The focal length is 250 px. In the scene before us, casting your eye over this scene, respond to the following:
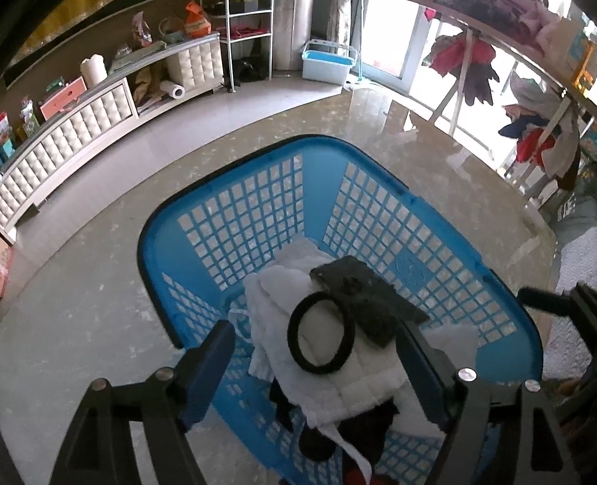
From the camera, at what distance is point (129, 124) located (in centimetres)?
102.2

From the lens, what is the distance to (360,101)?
48.1cm

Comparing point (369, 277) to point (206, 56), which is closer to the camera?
point (369, 277)

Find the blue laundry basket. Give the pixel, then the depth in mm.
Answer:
(236,222), 196 mm

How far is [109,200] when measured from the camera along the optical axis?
33.66 inches

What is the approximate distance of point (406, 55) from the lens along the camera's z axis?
1.209 meters

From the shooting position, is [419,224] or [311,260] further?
[311,260]

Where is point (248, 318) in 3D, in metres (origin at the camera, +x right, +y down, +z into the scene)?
(-0.046, 0.069, 0.220)

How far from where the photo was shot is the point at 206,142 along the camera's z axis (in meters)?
1.046

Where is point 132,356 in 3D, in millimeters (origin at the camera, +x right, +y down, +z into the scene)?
(-180, 118, 207)

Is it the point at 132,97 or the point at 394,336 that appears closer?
the point at 394,336

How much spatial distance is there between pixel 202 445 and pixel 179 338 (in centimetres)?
15.8

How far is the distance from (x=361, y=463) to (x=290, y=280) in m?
0.124

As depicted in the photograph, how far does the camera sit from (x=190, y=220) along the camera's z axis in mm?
164

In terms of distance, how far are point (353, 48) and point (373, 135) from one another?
1.461m

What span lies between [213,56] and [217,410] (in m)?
1.585

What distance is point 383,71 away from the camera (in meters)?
1.411

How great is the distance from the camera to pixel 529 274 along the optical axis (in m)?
0.268

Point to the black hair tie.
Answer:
[320,333]
